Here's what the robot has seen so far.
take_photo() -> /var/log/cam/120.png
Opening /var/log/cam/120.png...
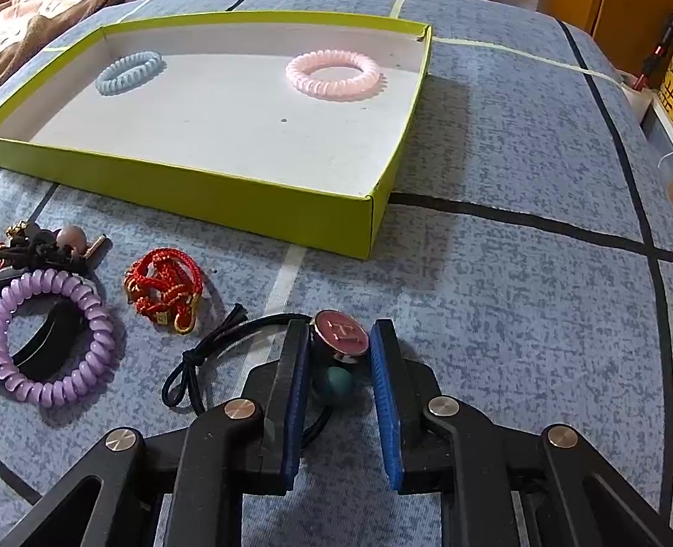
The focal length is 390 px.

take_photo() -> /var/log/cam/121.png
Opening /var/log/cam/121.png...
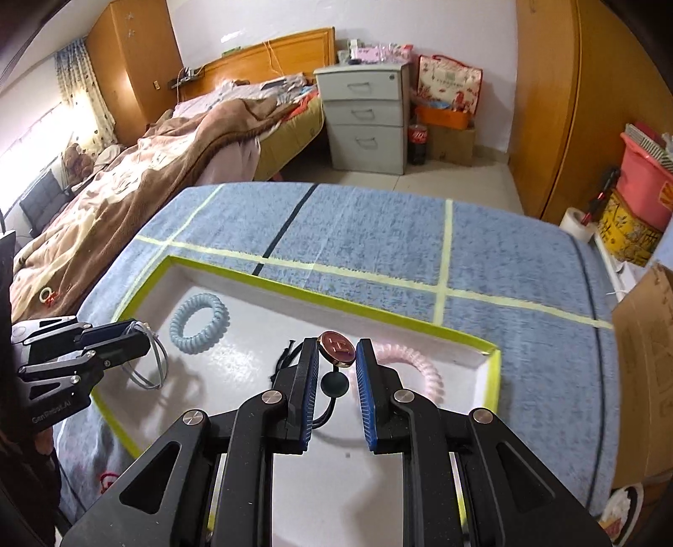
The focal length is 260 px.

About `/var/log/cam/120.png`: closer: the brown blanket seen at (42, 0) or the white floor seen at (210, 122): white floor
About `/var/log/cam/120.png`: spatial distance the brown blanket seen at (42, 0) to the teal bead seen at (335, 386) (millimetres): 1507
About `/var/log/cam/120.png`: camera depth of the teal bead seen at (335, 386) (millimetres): 113
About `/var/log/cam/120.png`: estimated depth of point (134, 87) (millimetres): 225
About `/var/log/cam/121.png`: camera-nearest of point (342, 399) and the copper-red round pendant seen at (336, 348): copper-red round pendant seen at (336, 348)
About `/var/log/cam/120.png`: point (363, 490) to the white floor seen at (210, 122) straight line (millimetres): 189
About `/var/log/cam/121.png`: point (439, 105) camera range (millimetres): 1048
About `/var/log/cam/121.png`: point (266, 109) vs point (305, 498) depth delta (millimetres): 874
